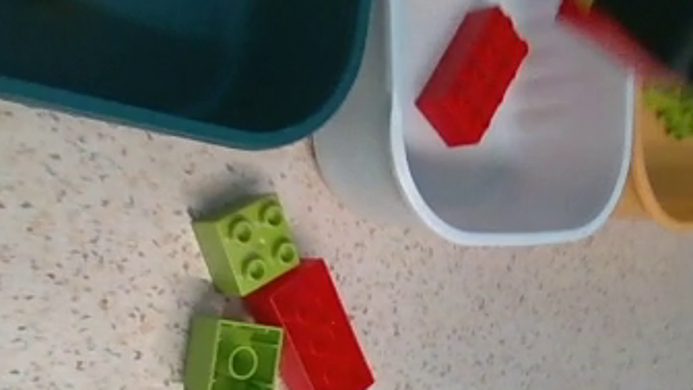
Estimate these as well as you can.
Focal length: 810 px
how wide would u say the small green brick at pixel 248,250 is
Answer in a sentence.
For the small green brick at pixel 248,250, the width is 0.036 metres.
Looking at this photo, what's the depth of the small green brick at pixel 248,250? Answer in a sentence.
The small green brick at pixel 248,250 has a depth from the camera of 0.318 metres.
